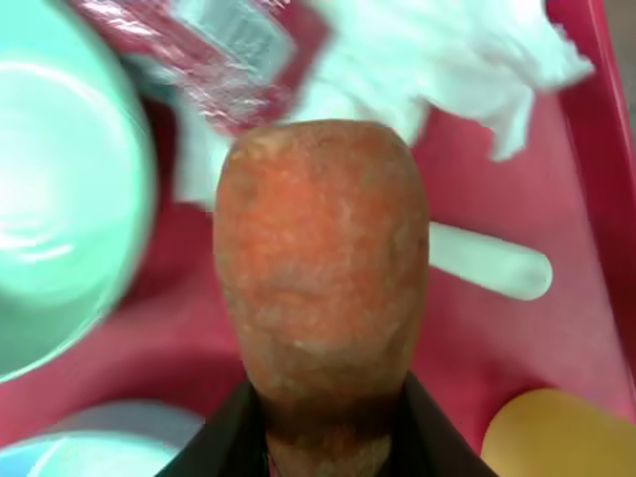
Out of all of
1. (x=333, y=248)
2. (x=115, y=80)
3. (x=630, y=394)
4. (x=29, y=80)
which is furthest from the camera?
(x=630, y=394)

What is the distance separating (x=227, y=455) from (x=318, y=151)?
45mm

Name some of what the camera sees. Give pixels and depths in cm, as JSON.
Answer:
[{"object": "mint-green bowl", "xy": [16, 199], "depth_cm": 16.0}, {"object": "orange carrot", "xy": [322, 266], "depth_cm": 6.2}]

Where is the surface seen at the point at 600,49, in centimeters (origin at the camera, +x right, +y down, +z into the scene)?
(11.0, -7.4, 16.2)

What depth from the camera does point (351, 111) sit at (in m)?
0.140

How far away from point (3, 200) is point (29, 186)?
1.1 centimetres

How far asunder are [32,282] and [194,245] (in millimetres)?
61

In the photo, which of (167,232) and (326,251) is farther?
(167,232)

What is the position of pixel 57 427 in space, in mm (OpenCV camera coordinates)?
(-84, 61, 140)

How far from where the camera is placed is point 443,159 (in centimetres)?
17.5

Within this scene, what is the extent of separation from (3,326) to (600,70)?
0.803 ft

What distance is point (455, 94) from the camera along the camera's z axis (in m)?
0.130

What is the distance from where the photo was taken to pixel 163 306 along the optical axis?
17.0cm

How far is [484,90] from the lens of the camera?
128 millimetres

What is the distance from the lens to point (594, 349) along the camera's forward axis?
7.47 inches

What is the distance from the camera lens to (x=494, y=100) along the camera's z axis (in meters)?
0.129

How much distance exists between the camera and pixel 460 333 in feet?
0.600

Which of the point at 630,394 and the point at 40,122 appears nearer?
the point at 40,122
